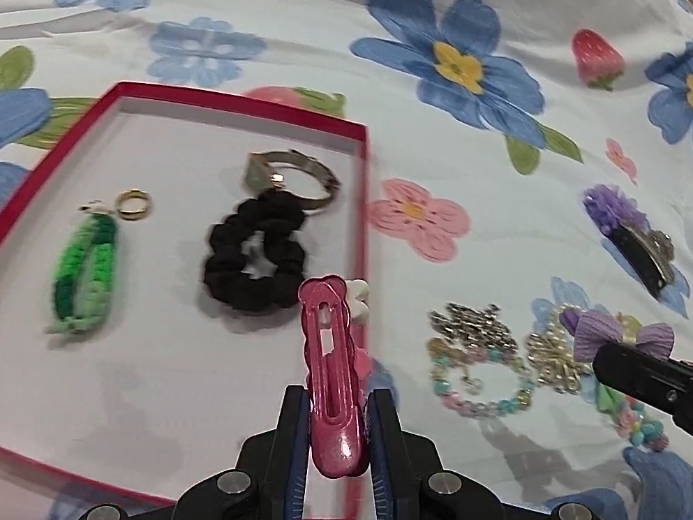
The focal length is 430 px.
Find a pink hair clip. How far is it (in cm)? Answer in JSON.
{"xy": [331, 391], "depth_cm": 11.8}
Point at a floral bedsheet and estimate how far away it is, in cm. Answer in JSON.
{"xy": [287, 42], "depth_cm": 38.0}
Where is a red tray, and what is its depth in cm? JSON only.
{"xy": [8, 433], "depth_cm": 14.7}
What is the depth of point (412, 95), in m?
0.404
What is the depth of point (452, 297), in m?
0.272
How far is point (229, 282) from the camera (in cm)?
21.4
